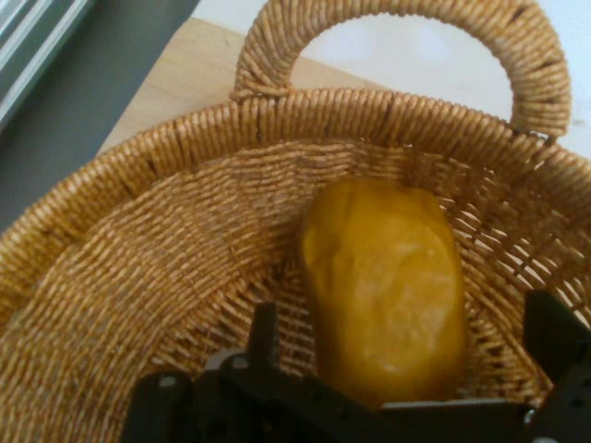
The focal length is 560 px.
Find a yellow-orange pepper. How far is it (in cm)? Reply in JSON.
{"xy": [387, 282], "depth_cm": 18.9}
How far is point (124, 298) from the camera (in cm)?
22.5
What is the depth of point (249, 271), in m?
0.24
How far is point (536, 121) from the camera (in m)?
0.17
